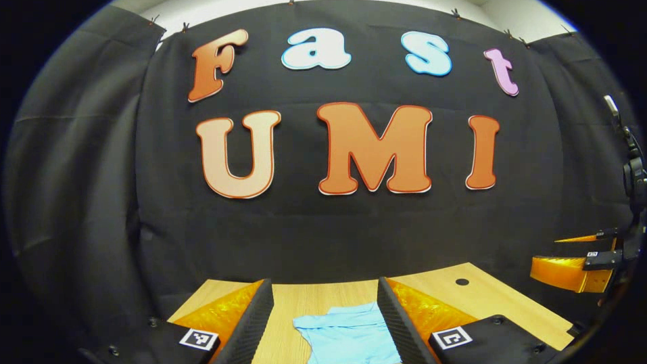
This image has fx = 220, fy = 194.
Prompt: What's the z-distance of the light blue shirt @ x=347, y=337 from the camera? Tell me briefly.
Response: About 16.1 in.

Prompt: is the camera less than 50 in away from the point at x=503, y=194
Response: Yes

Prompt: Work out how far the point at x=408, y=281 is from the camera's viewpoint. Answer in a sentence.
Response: It's roughly 26.0 in from the lens.

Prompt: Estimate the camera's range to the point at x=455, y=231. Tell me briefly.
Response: 27.0 in, roughly.

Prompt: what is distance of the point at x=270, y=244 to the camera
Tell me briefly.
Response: Looks like 26.7 in.

